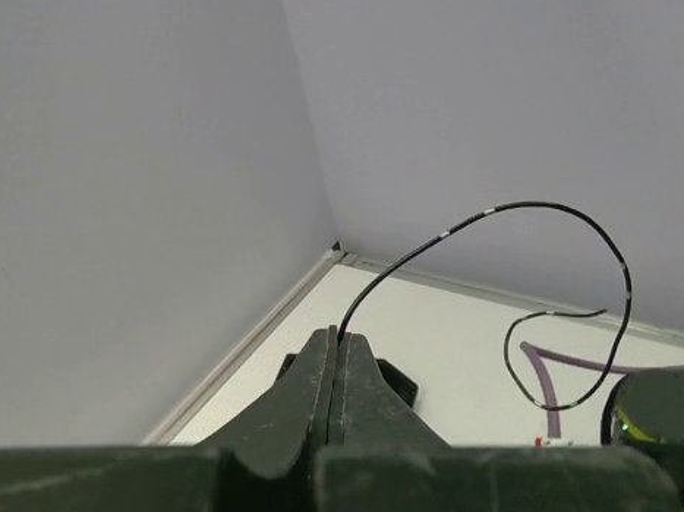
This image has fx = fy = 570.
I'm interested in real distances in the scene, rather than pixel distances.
Any idea how far the spot at pixel [34, 305] is from the spot at pixel [463, 303]?
Answer: About 60.8 centimetres.
Depth reading at the spot at pixel [569, 8]?
Answer: Maybe 65.9 centimetres.
How far away does the spot at pixel [463, 303] sit from the point where this was shot?
Answer: 92.4 centimetres.
distance from camera to the spot at pixel [34, 305]?
Answer: Depth: 65.3 centimetres.
